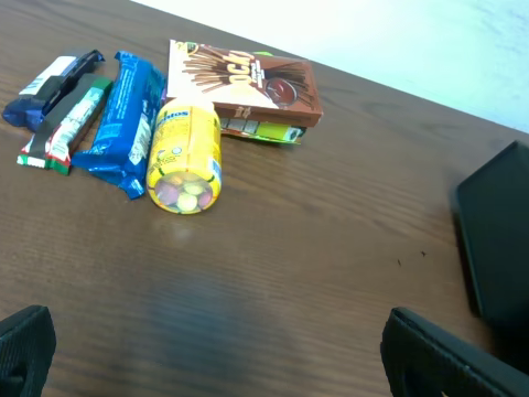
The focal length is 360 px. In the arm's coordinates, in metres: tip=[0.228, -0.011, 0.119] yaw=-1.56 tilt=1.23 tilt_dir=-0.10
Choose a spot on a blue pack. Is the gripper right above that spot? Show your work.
Blue pack: pixel (116, 159)
Spot straight below the gripper: below the picture
Offset right in the picture ≈ -0.047 m
Offset up in the picture ≈ 0.160 m
Picture right, in the arm's axes = (cos(yaw), sin(yaw)) = (cos(-1.56), sin(-1.56)) = (0.011, -1.000)
Picture up, in the arm's axes = (-sin(yaw), cos(yaw)) = (1.000, 0.011)
Move = offset right × picture right + offset up × picture up = -0.047 × (0.011, -1.000) + 0.160 × (1.000, 0.011) = (0.159, 0.049) m
Goal = tip + move = (0.228, -0.011) + (0.159, 0.049) = (0.387, 0.038) m
Distance to move = √(0.159² + 0.049²) = 0.166 m
Lined up (within 0.02 m)? 0.166 ≥ 0.02, so no
